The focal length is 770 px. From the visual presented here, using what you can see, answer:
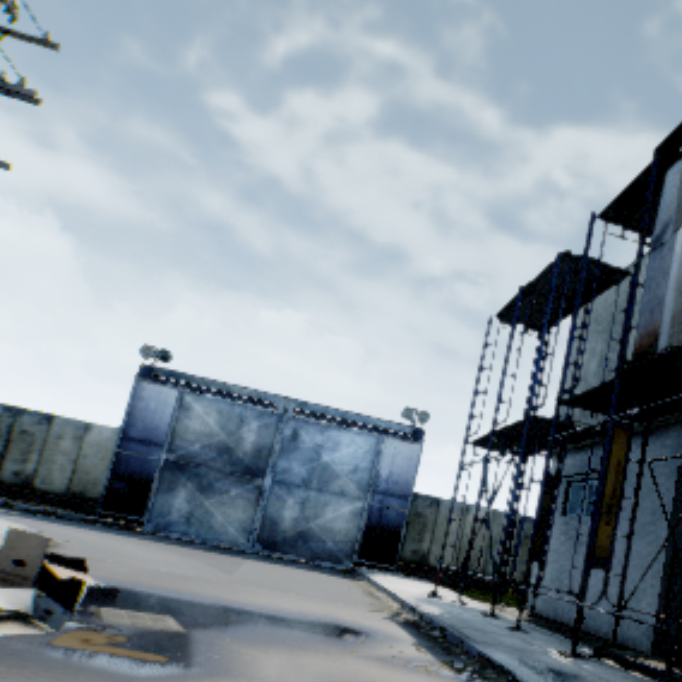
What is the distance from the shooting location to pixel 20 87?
14.9m

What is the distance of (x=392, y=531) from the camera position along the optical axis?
31249mm

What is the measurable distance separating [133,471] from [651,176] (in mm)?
23816

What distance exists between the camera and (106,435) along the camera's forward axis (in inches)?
1246

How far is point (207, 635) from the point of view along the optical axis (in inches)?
345

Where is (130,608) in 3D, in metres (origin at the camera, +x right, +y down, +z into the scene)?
(-2.47, 3.33, 9.81)

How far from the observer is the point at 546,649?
11655 mm

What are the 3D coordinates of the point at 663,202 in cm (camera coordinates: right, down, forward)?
(564, -237, 1276)

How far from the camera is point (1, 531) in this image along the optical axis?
1543cm

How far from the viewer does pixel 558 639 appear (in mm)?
13819

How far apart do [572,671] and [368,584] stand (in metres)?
14.0

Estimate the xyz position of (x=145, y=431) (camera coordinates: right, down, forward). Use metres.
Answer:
(-7.22, 3.70, 31.65)

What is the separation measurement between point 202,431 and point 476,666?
23.3 metres

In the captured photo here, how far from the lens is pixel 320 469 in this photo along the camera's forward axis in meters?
31.7

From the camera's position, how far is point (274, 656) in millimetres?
8081
